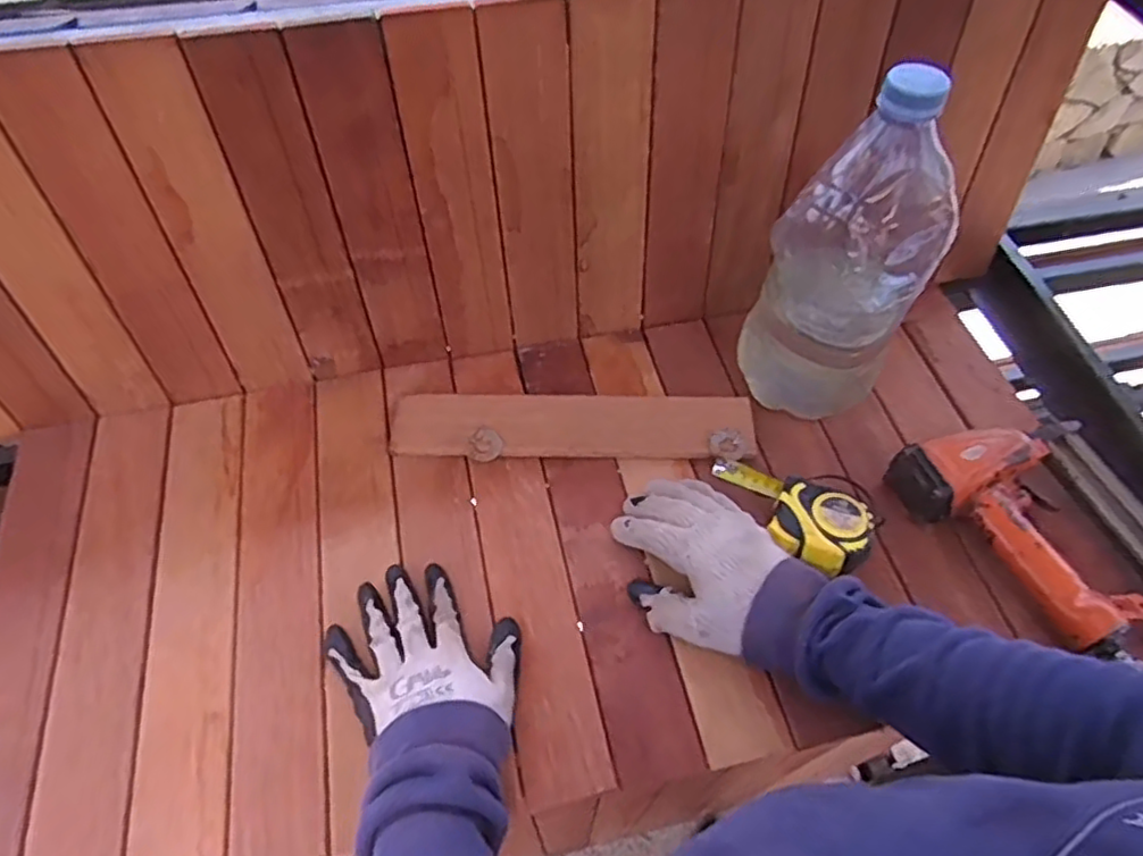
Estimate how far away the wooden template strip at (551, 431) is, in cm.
67.6
